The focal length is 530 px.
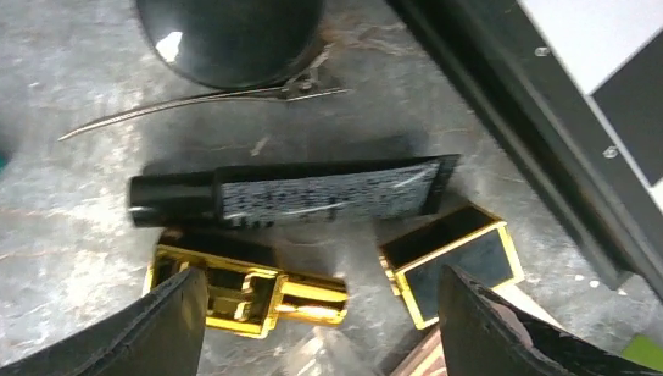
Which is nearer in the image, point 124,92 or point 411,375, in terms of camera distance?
point 124,92

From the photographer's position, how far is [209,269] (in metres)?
0.156

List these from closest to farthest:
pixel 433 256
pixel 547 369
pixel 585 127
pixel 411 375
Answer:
pixel 547 369 < pixel 585 127 < pixel 433 256 < pixel 411 375

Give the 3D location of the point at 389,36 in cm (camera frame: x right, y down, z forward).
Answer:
(1.8, -4.7, 16.6)

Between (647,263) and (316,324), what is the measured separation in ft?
0.335

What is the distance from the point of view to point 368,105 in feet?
0.556

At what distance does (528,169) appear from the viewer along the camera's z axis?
179mm

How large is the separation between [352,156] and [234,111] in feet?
0.131

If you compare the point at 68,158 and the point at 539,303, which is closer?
the point at 68,158

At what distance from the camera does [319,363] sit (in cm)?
15.9

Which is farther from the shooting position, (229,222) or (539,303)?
(539,303)

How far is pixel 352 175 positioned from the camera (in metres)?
0.149

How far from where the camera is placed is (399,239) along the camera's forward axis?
0.179 m

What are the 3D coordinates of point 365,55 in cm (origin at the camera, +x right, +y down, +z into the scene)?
(1.0, -4.1, 16.6)

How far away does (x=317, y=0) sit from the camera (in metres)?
0.129

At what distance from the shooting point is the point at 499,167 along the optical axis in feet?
0.597

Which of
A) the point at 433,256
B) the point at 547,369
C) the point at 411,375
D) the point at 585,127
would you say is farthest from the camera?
the point at 411,375

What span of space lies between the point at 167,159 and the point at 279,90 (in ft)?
0.133

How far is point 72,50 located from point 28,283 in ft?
0.242

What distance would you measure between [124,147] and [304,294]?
0.071 m

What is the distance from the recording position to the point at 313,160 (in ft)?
0.559

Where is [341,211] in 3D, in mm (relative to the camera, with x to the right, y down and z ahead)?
(3, 7, 157)

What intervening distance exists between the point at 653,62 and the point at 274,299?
0.123m
